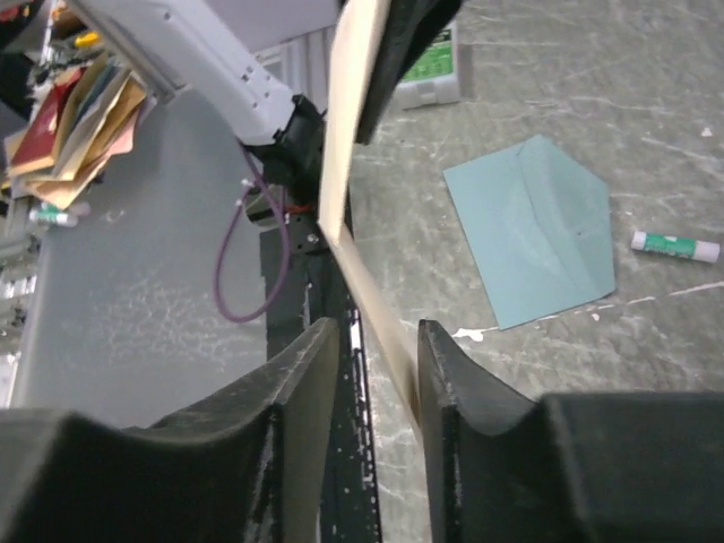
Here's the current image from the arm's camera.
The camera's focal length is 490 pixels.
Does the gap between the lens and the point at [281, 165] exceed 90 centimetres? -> no
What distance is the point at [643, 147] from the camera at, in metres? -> Approximately 0.553 metres.
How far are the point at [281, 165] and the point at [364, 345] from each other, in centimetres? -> About 22.6 centimetres apart.
